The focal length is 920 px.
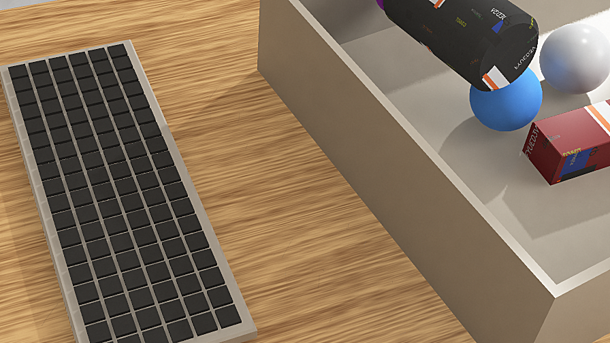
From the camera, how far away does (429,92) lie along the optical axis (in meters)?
0.90

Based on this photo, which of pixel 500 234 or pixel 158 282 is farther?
pixel 158 282

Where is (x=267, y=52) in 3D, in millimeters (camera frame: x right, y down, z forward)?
(-35, -114, 876)

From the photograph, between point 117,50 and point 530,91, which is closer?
point 530,91

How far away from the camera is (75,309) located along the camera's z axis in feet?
2.29

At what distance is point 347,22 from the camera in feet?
3.03

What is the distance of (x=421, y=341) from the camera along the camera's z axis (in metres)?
0.72

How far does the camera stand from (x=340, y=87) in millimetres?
770

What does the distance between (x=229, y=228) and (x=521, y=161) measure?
0.28m

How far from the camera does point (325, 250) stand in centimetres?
76.9

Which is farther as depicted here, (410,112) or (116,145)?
(410,112)

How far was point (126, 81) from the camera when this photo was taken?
86.5 centimetres

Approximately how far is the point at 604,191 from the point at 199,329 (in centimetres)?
39.1

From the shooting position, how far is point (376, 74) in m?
0.92

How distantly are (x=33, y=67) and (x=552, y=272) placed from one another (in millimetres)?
508

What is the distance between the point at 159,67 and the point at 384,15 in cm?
23.7

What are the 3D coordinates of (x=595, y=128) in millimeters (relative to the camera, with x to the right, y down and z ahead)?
(262, -38, 829)
